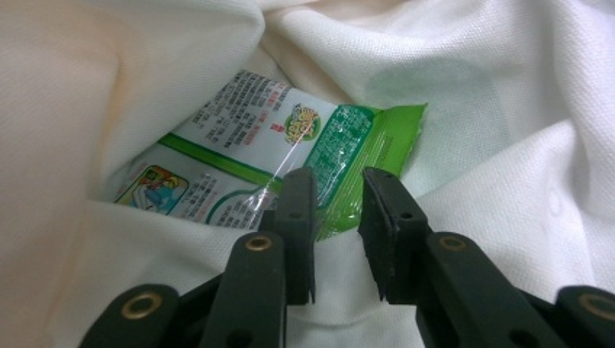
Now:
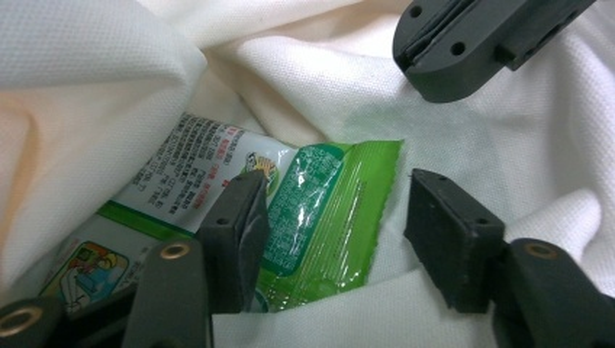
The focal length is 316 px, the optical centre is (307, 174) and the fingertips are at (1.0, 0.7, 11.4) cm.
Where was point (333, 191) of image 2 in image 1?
[363, 145]
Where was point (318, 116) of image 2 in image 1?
[342, 81]
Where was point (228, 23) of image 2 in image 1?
out of view
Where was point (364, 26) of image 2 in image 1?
[385, 12]
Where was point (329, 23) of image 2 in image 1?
[354, 7]
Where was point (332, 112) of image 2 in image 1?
[354, 78]
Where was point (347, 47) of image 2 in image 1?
[368, 25]
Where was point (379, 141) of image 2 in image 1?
[405, 106]
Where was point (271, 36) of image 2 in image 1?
[307, 11]
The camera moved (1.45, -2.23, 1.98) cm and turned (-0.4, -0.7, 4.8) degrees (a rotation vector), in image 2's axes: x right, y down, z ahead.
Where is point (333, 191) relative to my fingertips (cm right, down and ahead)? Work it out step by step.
Match in image 1: (363, 145)
Lens distortion: small
With the camera's turn undone = (363, 145) rotated by (0.4, 0.7, -4.8) degrees = (364, 138)
Disparity in y = 138 - 191 = -53 px
Pixels from centre = 138 - 174 = -36 px
Depth = (focal length × move down - pixels from centre × move ahead) / disparity = (316 × (-2.23) - (-36) × 1.98) / (-53) = (-704.68 - (-71.28)) / (-53) = -633.4 / (-53) = 12.0 cm
Right of the camera = (x - centre x) × depth / focal length = (333 - 307) × 12.0 / 316 = 1.0 cm
Down from the camera = (y - centre y) × depth / focal length = (191 - 174) × 12.0 / 316 = 0.6 cm
Offset = (right, down, depth) - fingertips = (1.0, 0.6, 12.0) - (1.0, 0.7, 11.4) = (0.0, -0.1, 0.6) cm
Between the fingers? maybe
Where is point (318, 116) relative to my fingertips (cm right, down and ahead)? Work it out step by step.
Match in image 1: (342, 81)
Lens distortion: small
With the camera's turn undone = (342, 81) rotated by (0.4, 0.7, -4.8) degrees = (338, 76)
Disparity in y = 76 - 116 = -40 px
Pixels from centre = 76 - 174 = -98 px
Depth = (focal length × move down - pixels from centre × move ahead) / disparity = (316 × (-2.23) - (-98) × 1.98) / (-40) = (-704.68 - (-194.04)) / (-40) = -510.64 / (-40) = 12.8 cm
Right of the camera = (x - centre x) × depth / focal length = (318 - 307) × 12.8 / 316 = 0.4 cm
Down from the camera = (y - centre y) × depth / focal length = (116 - 174) × 12.8 / 316 = -2.3 cm
Offset = (right, down, depth) - fingertips = (0.4, -2.3, 12.8) - (1.0, 0.7, 11.4) = (-0.6, -3.0, 1.4) cm
Between the fingers? no
